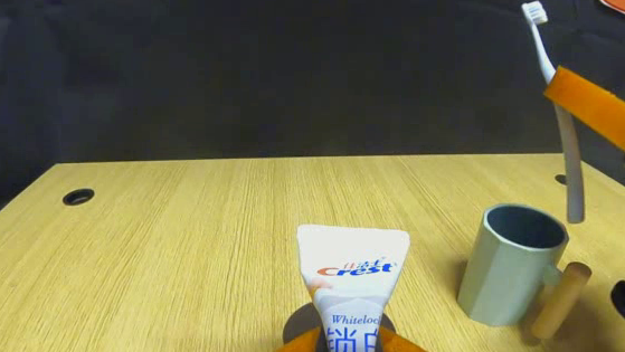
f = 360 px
The distance from the camera to the pale grey-green cup at (509, 264) is 238 mm.
The estimated depth of the wooden desktop at (134, 269) from the camera is 348 mm.
From the camera's viewpoint, the farther of the toothpaste tube at (351, 292) and pixel (94, 283) is pixel (94, 283).
The camera is separated from the wooden handle at (560, 302) by 211 mm.
